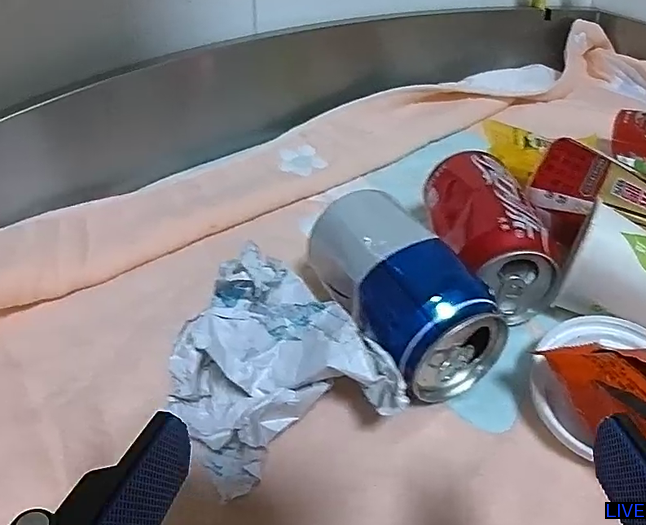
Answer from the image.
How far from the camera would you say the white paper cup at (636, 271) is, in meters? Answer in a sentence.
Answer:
The depth of the white paper cup at (636, 271) is 0.230 meters.
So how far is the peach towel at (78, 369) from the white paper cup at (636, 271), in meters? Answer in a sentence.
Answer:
Measured in 3D, the distance from the peach towel at (78, 369) to the white paper cup at (636, 271) is 0.317 meters.
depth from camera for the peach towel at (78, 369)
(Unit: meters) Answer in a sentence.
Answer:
The range from the camera to the peach towel at (78, 369) is 0.264 meters.
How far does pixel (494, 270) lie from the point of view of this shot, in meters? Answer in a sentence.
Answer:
Relative to the camera, pixel (494, 270) sits at a depth of 0.250 meters.
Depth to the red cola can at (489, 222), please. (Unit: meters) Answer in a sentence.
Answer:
The distance between the lens and the red cola can at (489, 222) is 0.256 meters.
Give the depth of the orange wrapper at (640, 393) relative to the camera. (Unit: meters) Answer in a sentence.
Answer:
The orange wrapper at (640, 393) appears at a camera distance of 0.168 meters.
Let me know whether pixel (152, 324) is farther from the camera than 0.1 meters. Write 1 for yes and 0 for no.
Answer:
1
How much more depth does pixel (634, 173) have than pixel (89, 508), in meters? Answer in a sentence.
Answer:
How much farther pixel (634, 173) is than pixel (89, 508) from the camera: 0.208 meters.
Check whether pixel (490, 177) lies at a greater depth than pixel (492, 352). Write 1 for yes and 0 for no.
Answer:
1
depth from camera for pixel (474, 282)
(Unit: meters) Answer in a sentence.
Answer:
Pixel (474, 282) is at a depth of 0.223 meters.
